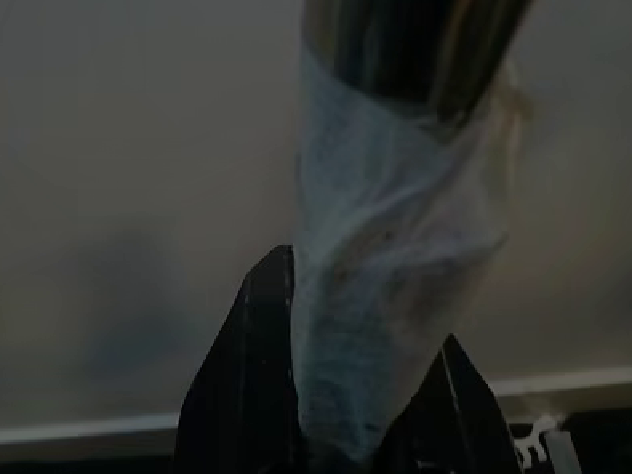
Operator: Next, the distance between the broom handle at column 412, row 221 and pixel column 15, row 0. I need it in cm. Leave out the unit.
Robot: 34.0
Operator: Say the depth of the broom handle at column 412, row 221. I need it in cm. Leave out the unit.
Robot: 5.5
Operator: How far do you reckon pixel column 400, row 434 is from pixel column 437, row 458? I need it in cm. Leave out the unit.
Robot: 0.4
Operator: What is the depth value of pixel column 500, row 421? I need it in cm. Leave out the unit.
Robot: 7.0
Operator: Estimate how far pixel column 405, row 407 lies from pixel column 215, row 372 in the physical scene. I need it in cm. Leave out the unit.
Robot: 2.1
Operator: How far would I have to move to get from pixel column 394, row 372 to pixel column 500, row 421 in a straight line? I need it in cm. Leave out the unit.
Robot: 1.6
